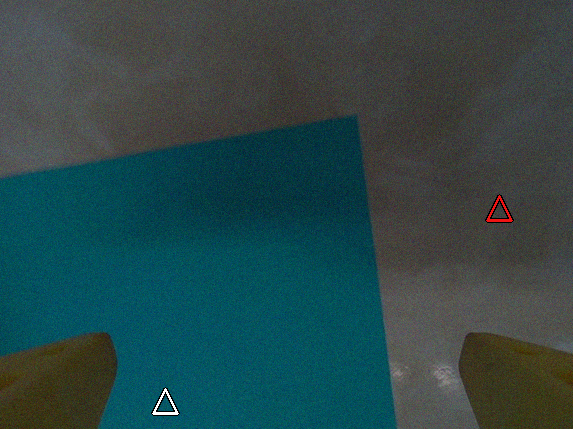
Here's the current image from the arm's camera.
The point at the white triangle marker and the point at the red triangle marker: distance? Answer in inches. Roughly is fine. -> 6 inches
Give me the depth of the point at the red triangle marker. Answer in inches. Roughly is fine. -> 5 inches
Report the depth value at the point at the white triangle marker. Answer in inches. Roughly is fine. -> 6 inches
